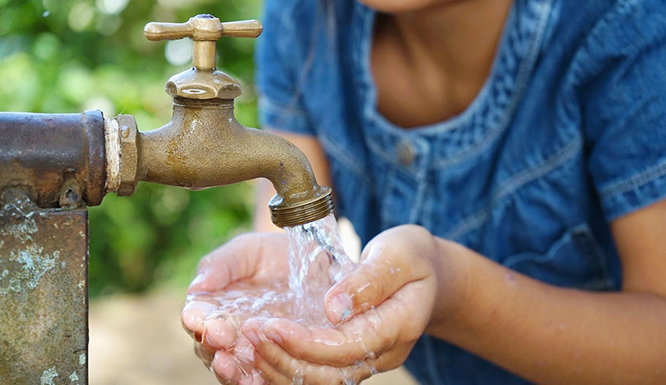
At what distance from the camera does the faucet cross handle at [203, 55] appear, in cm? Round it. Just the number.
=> 48
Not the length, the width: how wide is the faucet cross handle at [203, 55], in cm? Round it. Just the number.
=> 5
